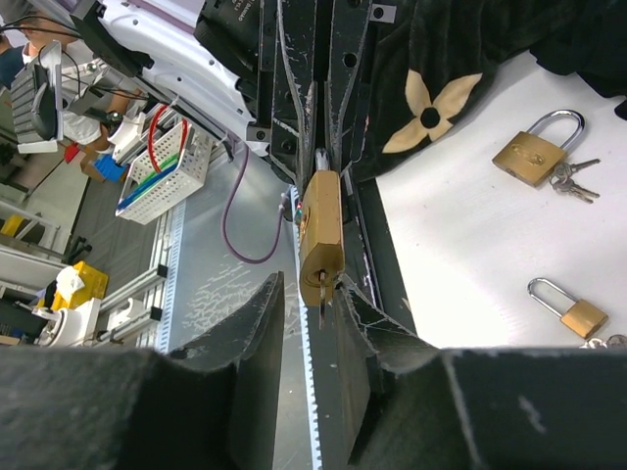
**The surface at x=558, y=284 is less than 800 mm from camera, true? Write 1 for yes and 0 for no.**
1

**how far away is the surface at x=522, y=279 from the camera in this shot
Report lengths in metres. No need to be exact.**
In camera coordinates, the surface at x=522, y=279 has a depth of 0.42 m.

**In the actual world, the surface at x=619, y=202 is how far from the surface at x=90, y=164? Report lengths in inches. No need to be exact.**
The surface at x=619, y=202 and the surface at x=90, y=164 sit about 184 in from each other.

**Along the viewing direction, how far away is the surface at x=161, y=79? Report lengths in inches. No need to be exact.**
The range from the camera to the surface at x=161, y=79 is 19 in.

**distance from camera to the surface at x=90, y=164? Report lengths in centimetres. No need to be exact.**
Relative to the camera, the surface at x=90, y=164 sits at a depth of 411 cm.

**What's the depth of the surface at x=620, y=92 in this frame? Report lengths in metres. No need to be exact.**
The surface at x=620, y=92 lies at roughly 0.42 m from the camera.

